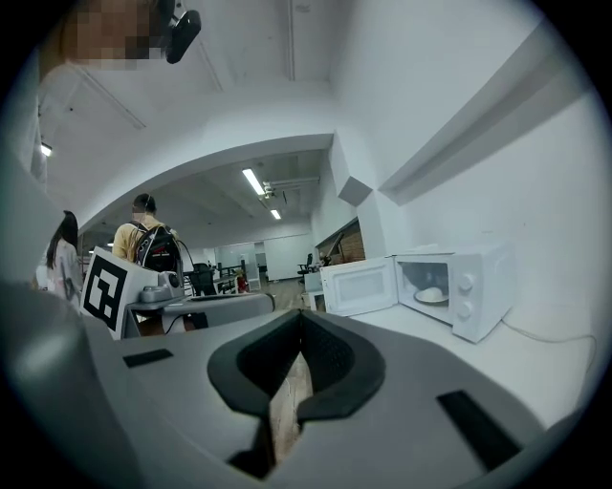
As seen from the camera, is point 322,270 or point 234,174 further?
point 234,174

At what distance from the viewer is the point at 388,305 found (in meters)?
0.597

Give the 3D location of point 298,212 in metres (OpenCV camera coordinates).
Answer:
(-0.150, -0.890, 4.881)

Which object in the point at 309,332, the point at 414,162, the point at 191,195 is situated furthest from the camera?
the point at 191,195

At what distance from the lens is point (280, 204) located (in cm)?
469.4

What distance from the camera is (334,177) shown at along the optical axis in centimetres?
141.9

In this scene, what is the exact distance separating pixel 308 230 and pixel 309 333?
15.194ft

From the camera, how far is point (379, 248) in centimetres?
104.0

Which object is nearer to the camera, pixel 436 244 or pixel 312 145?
pixel 436 244

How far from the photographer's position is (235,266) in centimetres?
444.6

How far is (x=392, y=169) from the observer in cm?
75.8

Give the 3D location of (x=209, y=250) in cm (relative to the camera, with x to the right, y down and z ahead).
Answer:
(-313.2, 41.3, 436.7)

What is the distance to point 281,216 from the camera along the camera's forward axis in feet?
15.896

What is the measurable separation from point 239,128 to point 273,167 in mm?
1879

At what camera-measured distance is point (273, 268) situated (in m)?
4.698

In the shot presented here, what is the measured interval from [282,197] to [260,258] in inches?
83.47

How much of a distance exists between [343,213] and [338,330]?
204.4 cm

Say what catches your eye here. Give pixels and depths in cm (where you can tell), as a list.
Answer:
- backpack (146, 244)
- plate (432, 297): 43.4 cm
